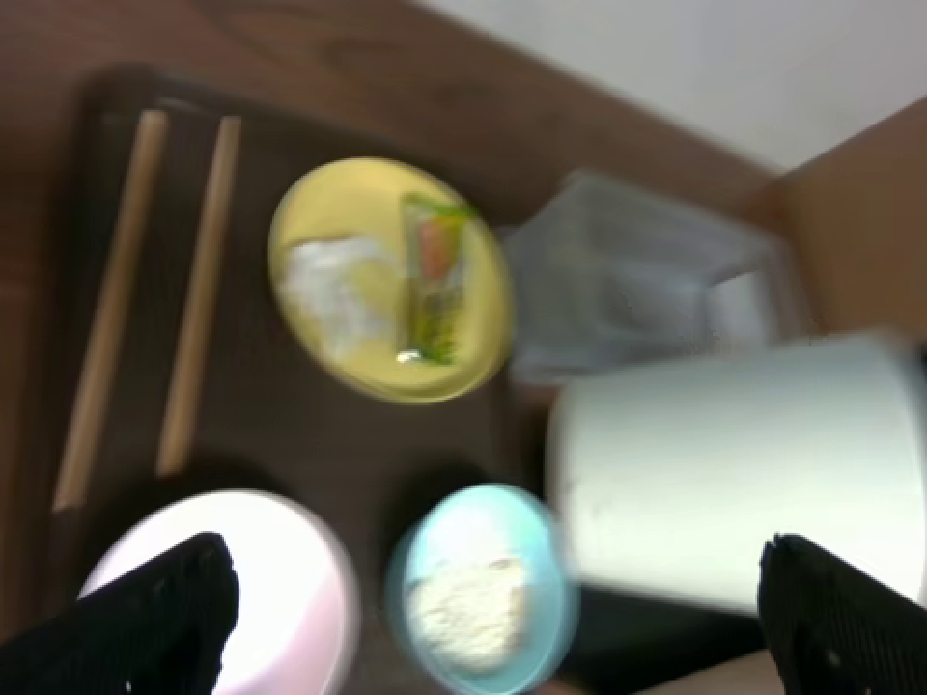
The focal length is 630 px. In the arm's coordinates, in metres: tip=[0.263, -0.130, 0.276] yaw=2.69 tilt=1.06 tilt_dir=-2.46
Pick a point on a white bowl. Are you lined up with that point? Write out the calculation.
White bowl: at (288, 647)
Where the gripper would land if lowered vertically: (135, 621)
Offset right in the picture: about 0.074 m
Offset up in the picture: about -0.010 m
Picture right, in the arm's axes = (cos(yaw), sin(yaw)) = (cos(2.69), sin(2.69)) = (-0.900, 0.436)
Picture up, in the arm's axes = (-sin(yaw), cos(yaw)) = (-0.436, -0.900)
Move = offset right * picture right + offset up * picture up = 0.074 * (-0.900, 0.436) + (-0.010) * (-0.436, -0.900) = (-0.062, 0.041) m
Goal = tip + move = (0.263, -0.130) + (-0.062, 0.041) = (0.201, -0.089) m
Distance to move = sqrt((-0.062)^2 + 0.041^2) = 0.074 m
Lined up (within 0.02 m)? 0.074 >= 0.02, so no
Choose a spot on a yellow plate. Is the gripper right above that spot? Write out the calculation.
Yellow plate: at (344, 201)
Where the gripper would land if lowered vertically: (135, 621)
Offset right in the picture: about 0.068 m
Offset up in the picture: about 0.281 m
Picture right, in the arm's axes = (cos(yaw), sin(yaw)) = (cos(2.69), sin(2.69)) = (-0.900, 0.436)
Picture up, in the arm's axes = (-sin(yaw), cos(yaw)) = (-0.436, -0.900)
Move = offset right * picture right + offset up * picture up = 0.068 * (-0.900, 0.436) + 0.281 * (-0.436, -0.900) = (-0.184, -0.223) m
Goal = tip + move = (0.263, -0.130) + (-0.184, -0.223) = (0.079, -0.353) m
Distance to move = sqrt((-0.184)^2 + (-0.223)^2) = 0.289 m
Lined up (within 0.02 m)? 0.289 >= 0.02, so no
